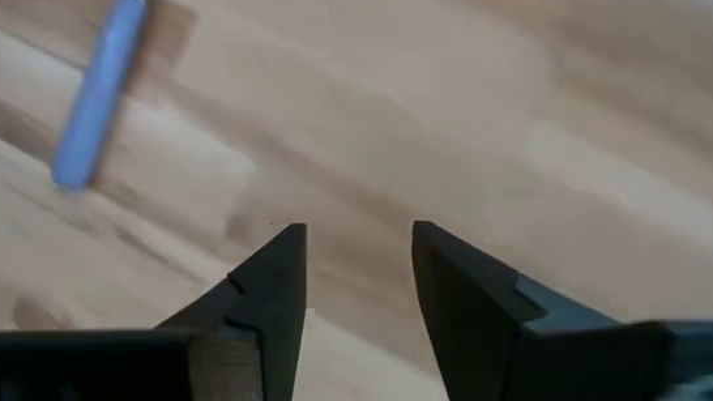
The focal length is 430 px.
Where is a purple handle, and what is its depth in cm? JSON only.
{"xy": [105, 82], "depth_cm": 18.0}
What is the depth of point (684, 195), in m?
0.150
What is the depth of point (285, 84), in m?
0.174
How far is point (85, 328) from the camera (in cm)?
18.7
